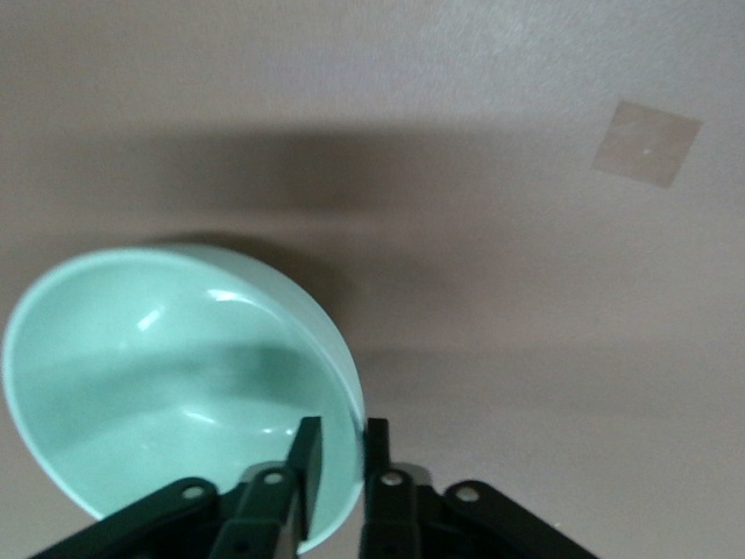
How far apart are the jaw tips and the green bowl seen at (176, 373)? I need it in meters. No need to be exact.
0.09 m.
